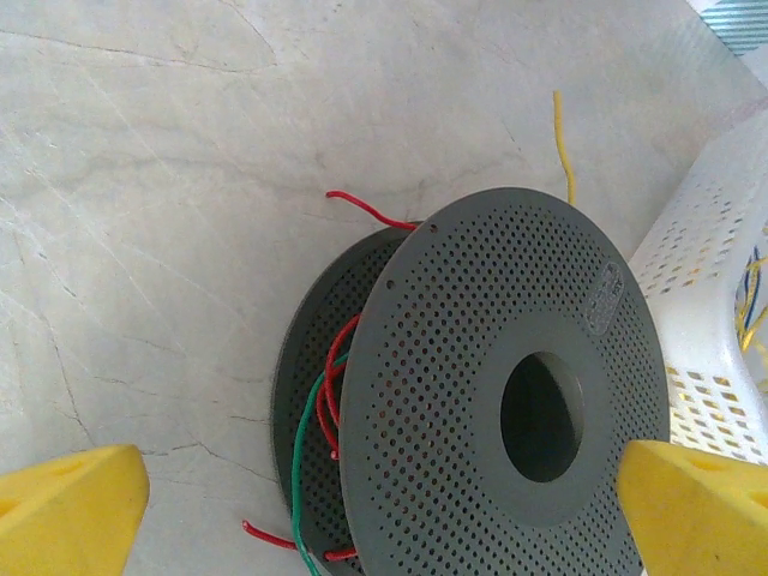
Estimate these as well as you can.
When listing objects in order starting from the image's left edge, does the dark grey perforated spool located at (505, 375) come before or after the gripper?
after
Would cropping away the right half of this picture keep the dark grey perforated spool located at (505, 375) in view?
no
